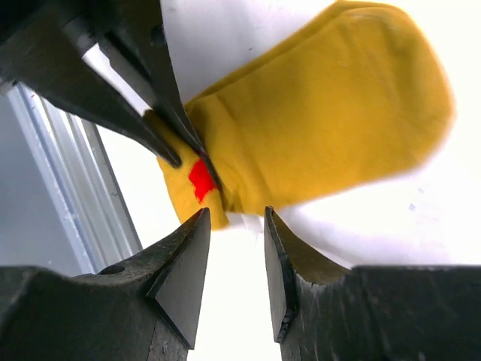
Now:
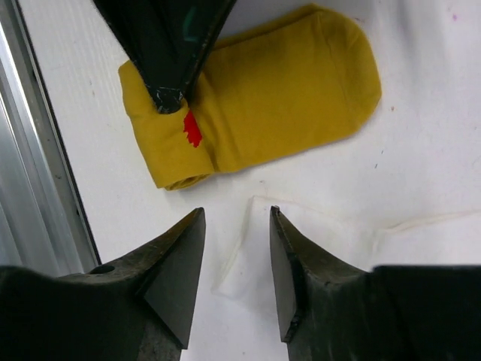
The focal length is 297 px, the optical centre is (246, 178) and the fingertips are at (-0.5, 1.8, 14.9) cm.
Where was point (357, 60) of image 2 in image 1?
[410, 69]
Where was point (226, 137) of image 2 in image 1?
[251, 179]
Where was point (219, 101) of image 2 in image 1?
[243, 136]
